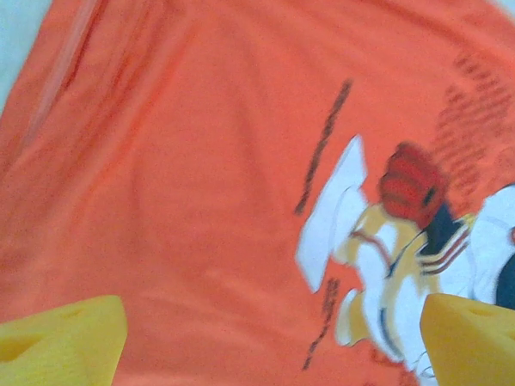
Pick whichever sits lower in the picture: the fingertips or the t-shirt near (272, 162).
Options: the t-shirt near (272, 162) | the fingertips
the fingertips

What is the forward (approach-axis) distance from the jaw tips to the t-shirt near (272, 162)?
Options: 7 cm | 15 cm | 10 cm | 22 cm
15 cm

